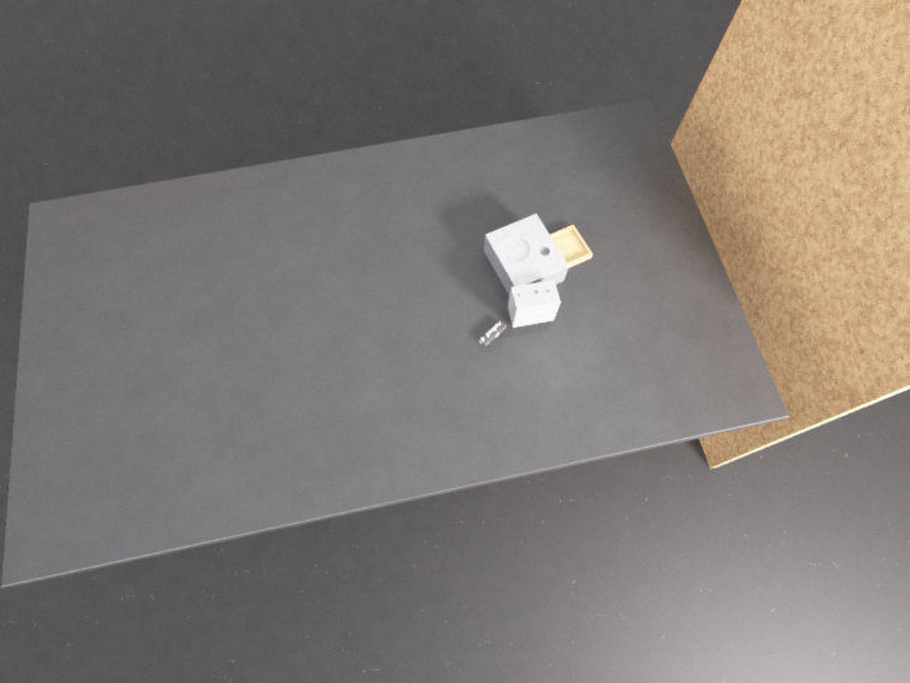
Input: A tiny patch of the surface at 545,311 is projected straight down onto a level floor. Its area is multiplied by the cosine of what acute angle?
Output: Approx. 90 degrees
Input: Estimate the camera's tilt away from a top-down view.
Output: Approx. 22 degrees
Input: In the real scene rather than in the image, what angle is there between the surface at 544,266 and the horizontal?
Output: Approx. 0 degrees
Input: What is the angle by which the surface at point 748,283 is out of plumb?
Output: Approx. 0 degrees
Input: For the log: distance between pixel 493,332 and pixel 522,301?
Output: Approx. 3 inches
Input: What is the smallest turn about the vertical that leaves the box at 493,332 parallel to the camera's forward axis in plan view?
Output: Approx. 47 degrees
